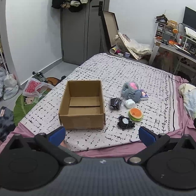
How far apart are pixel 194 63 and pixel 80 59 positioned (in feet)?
5.446

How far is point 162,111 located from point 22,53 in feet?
5.037

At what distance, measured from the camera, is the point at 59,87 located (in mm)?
598

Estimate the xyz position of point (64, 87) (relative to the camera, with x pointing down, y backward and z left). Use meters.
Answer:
(-0.061, -0.602, 0.188)

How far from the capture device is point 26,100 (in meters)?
1.128

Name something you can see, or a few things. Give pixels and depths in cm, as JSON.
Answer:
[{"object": "open cardboard box", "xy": [82, 105], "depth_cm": 51.0}, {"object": "black flat toy", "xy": [125, 122], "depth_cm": 42.4}, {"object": "white blanket", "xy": [118, 75], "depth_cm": 71.8}, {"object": "pink sheet", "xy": [183, 125], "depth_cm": 41.6}, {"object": "small packet", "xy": [143, 94], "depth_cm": 53.4}, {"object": "bed", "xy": [133, 72], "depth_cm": 75.8}]

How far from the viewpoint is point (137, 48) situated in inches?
40.13

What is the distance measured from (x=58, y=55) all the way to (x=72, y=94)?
1.501 metres

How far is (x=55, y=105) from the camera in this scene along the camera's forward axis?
0.500 m

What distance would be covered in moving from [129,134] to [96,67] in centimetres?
53.7

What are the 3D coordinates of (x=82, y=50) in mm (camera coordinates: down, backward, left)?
(-738, -1625, 249)

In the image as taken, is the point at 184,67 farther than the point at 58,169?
Yes

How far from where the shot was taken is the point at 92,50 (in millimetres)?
1557

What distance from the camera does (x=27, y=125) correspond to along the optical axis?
396mm

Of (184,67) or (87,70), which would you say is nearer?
(87,70)

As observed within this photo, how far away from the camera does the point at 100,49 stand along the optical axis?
1495 millimetres

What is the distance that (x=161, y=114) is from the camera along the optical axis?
468mm

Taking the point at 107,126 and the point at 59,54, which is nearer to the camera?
the point at 107,126
